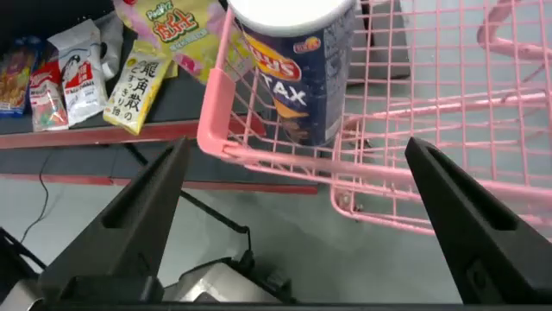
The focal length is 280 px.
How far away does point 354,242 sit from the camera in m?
0.910

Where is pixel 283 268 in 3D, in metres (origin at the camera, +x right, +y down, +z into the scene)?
(0.031, 0.388, 0.975)

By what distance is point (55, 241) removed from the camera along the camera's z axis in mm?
1284

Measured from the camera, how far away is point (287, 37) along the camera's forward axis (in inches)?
5.26

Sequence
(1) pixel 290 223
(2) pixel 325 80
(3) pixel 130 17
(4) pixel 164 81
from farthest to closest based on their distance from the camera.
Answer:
(1) pixel 290 223 → (4) pixel 164 81 → (3) pixel 130 17 → (2) pixel 325 80

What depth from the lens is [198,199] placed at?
114.9cm

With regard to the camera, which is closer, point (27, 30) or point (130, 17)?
point (130, 17)

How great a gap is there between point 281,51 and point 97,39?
66.0cm

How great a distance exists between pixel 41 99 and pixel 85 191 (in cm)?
72.3

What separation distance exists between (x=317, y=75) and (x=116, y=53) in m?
0.646

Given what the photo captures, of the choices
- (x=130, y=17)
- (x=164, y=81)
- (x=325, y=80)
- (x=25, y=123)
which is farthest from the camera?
(x=25, y=123)

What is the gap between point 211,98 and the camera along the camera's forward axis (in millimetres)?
235

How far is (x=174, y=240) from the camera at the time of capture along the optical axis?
3.739 feet

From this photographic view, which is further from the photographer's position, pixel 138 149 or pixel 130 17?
pixel 138 149

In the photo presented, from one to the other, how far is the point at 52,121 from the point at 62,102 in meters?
0.053

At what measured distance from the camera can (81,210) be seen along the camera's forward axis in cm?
125.9

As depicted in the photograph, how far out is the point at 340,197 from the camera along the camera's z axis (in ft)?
2.623

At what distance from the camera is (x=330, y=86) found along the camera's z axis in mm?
193

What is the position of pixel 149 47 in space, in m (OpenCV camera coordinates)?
(-0.264, -0.229, 0.598)

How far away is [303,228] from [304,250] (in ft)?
0.245

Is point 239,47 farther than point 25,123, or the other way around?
point 25,123

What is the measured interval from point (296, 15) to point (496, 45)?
51.2cm

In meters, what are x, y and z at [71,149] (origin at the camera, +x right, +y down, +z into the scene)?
(-0.925, -0.030, 1.283)
